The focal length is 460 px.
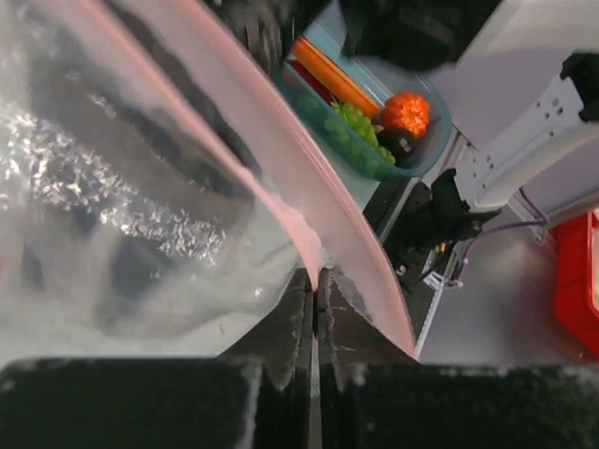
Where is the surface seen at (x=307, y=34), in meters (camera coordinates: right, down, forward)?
(0.015, -0.322, 0.781)

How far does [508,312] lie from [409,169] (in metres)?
0.303

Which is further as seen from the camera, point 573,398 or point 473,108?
point 473,108

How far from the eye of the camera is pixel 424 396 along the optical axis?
0.106 ft

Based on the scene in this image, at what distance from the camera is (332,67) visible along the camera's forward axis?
0.632m

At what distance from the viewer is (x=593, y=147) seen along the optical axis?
2.614 feet

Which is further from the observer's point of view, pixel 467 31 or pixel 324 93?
pixel 324 93

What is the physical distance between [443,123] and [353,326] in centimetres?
71.5

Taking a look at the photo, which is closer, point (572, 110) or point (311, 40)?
point (572, 110)

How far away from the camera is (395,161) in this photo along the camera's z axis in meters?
0.691

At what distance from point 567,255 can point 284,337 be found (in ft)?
3.029

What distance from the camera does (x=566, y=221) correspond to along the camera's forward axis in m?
0.903

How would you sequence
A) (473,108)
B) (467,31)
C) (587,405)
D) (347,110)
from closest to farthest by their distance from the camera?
(587,405) → (467,31) → (347,110) → (473,108)

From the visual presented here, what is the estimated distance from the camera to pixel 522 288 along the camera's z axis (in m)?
0.798

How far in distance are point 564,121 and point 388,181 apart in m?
0.324

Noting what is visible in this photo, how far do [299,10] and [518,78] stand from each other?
0.696 metres

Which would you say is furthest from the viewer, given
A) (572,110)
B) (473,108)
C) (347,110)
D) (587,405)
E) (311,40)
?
(473,108)

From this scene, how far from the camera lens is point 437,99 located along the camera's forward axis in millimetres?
771

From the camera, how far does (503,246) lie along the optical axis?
2.694 ft

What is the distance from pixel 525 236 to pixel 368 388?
0.944 metres

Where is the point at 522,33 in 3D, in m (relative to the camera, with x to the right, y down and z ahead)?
(0.139, -0.119, 0.278)

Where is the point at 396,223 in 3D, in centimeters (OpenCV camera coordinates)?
(14.7, -0.1, 69.2)

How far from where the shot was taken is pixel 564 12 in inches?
10.73
